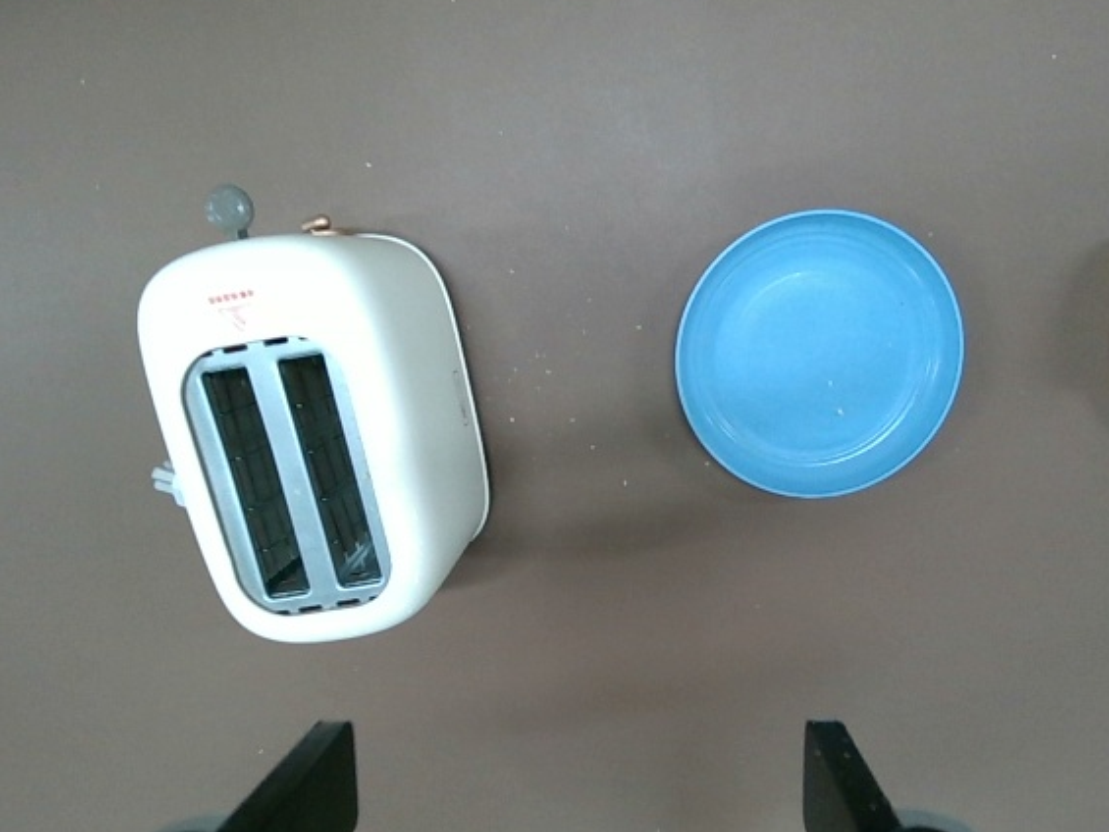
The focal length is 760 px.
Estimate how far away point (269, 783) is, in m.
0.125
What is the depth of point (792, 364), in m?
0.543
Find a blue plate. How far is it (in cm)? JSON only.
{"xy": [823, 334], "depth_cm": 53.8}
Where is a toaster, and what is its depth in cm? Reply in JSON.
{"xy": [324, 471], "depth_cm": 42.9}
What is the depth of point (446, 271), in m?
0.533
